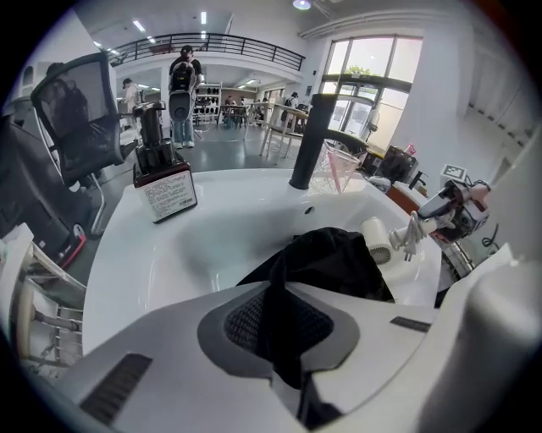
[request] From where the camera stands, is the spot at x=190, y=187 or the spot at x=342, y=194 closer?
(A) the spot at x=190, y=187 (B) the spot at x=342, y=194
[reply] (A) the spot at x=190, y=187
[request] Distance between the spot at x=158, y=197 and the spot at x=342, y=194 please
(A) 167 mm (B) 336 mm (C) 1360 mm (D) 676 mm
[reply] (B) 336 mm
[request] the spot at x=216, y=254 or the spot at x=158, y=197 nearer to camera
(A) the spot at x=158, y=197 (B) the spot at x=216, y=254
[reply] (A) the spot at x=158, y=197
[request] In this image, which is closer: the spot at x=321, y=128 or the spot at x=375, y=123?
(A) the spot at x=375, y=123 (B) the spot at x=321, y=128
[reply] (B) the spot at x=321, y=128
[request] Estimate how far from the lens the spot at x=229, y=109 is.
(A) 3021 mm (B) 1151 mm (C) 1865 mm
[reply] (A) 3021 mm
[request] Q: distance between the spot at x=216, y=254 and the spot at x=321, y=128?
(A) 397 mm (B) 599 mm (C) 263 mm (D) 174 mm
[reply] (C) 263 mm
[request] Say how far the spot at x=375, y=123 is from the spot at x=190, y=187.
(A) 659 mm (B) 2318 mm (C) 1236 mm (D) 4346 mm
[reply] (D) 4346 mm
